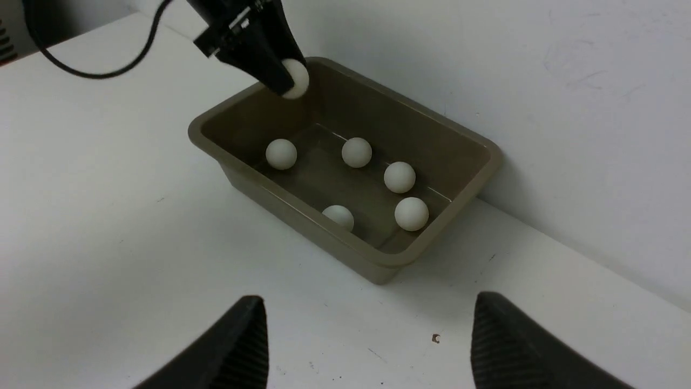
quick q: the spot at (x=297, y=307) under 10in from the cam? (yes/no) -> No
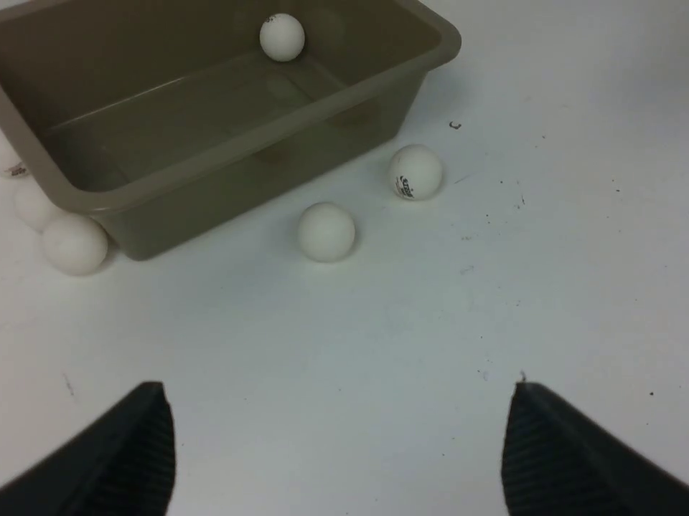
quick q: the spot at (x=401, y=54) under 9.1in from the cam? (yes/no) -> No
